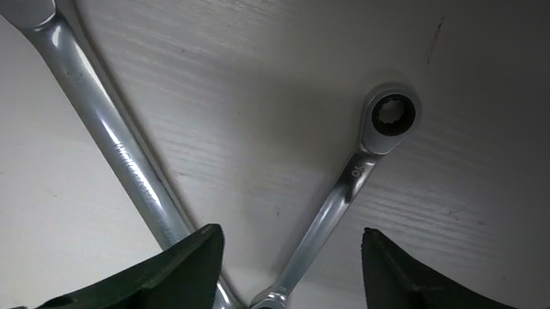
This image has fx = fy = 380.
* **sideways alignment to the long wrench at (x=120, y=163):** 2.7 inches to the left
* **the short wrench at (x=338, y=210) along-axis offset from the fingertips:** 0.7 inches
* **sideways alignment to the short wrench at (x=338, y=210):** 0.8 inches to the right
